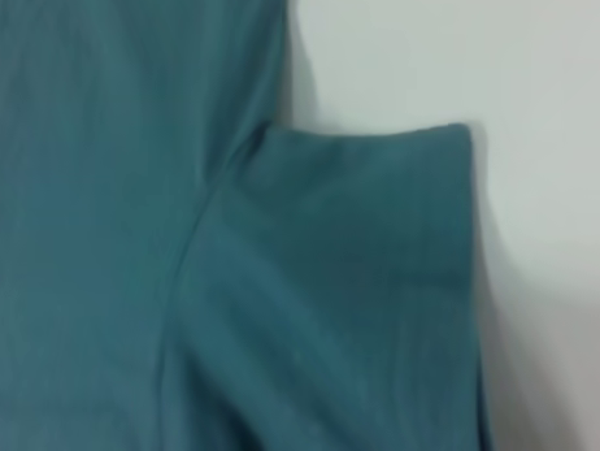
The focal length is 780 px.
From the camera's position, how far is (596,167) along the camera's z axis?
0.237m

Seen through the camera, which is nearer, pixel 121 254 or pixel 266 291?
pixel 266 291

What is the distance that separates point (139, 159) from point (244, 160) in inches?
2.29

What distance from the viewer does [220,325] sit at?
0.288 metres

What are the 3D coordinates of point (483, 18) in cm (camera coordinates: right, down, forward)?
(6.3, -7.1, 27.1)

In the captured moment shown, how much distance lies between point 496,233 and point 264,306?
8.5 centimetres

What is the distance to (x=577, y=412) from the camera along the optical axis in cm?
22.0

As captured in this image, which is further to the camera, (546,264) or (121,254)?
(121,254)

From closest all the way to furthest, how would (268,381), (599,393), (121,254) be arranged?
(599,393), (268,381), (121,254)

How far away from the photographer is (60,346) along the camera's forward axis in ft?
1.101

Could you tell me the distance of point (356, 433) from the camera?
24.9 centimetres

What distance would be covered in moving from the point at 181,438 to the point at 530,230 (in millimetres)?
143

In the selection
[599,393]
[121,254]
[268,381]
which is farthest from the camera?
[121,254]

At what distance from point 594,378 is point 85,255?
0.215 metres

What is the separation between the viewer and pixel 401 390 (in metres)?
0.242

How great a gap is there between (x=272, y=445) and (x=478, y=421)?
0.072 metres

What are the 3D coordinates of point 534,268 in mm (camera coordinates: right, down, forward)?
(70, 13, 238)

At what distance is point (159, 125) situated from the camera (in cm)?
33.8

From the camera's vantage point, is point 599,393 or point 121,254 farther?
point 121,254

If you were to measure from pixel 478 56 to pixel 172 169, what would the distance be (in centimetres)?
13.3

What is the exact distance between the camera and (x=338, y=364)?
0.255 meters

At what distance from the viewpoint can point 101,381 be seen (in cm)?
31.7

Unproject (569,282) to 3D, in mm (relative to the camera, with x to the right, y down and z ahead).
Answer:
(78, 17, 231)
